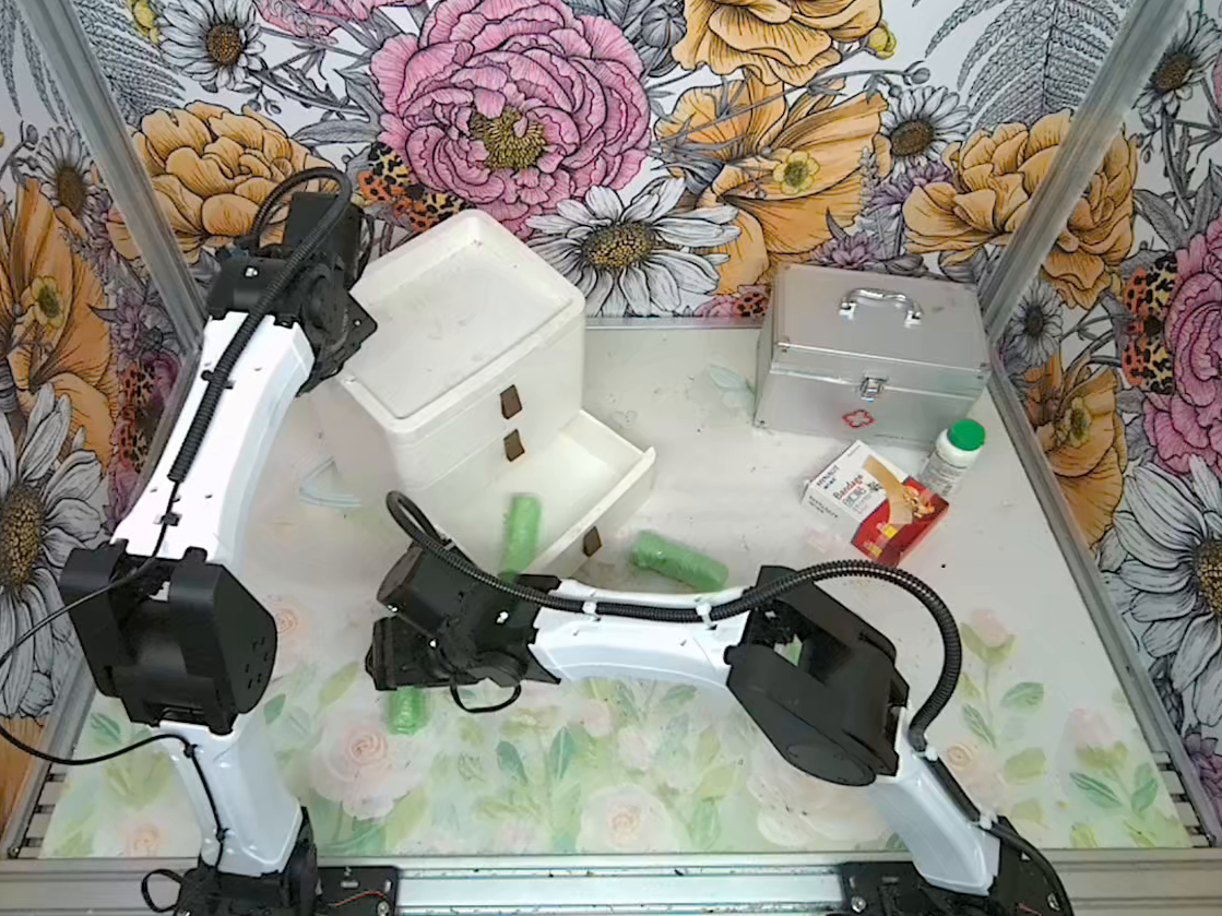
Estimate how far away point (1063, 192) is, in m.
1.073
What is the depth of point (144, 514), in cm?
49.2
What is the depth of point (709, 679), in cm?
55.7
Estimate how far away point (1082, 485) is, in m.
1.074
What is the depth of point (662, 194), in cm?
110.7
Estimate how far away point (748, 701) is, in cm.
51.8
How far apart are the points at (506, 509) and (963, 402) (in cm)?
57.4
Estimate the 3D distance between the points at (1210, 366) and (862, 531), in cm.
38.8
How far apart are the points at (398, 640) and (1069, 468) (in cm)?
89.2
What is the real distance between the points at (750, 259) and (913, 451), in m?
0.344
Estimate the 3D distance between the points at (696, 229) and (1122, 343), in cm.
54.0
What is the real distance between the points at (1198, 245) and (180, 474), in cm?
99.5
